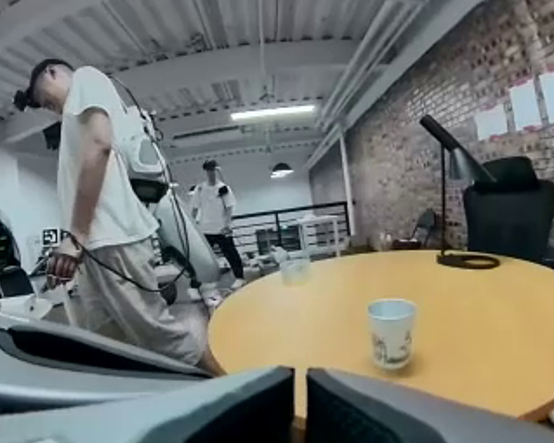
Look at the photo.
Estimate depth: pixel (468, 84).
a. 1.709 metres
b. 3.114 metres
a
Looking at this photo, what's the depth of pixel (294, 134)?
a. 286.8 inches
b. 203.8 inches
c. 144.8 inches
b
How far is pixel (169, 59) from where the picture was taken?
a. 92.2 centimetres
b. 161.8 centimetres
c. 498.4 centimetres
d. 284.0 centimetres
d
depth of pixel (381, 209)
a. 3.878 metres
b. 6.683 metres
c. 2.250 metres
a
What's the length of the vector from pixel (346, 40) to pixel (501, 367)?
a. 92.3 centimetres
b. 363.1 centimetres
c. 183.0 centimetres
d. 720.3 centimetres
b
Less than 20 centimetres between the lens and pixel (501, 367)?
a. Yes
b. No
b
